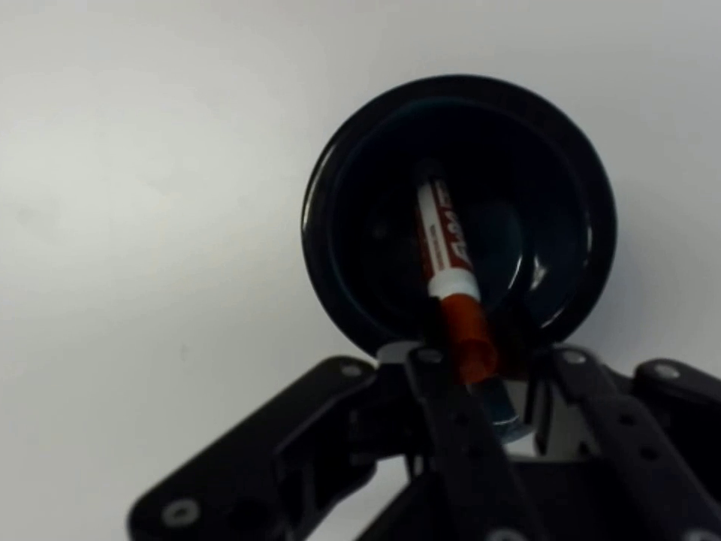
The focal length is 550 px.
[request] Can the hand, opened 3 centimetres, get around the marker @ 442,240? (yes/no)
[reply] Yes
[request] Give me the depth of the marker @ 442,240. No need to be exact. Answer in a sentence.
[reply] The marker @ 442,240 has a depth from the camera of 0.19 metres.
